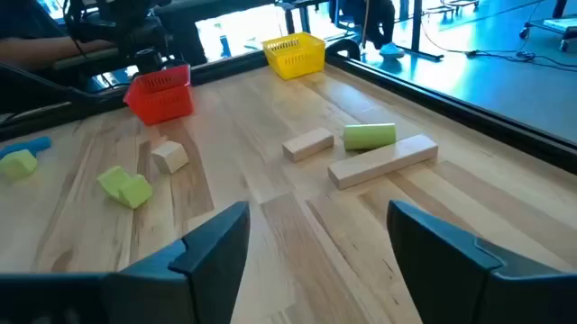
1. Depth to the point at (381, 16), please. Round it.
124 in
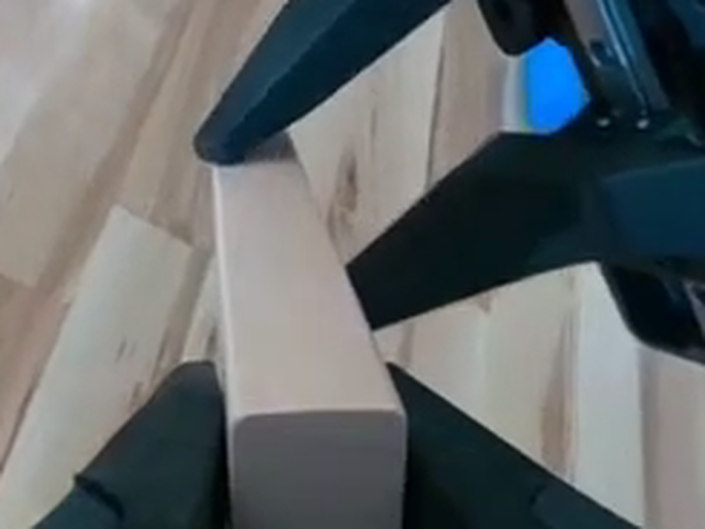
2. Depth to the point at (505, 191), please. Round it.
7 in
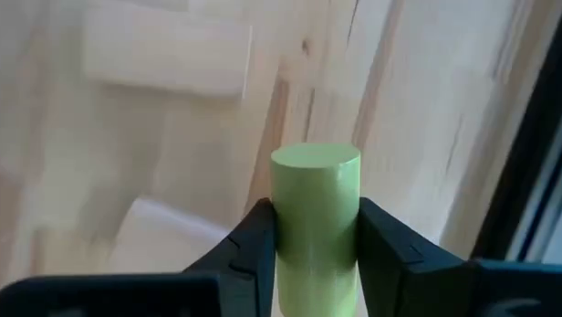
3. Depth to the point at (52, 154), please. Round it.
5 in
